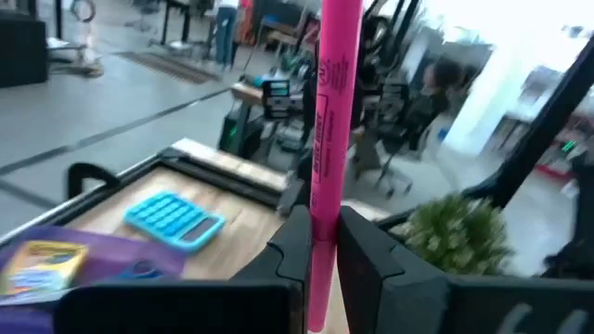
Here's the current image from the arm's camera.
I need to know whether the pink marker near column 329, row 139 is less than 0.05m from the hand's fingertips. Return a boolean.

true

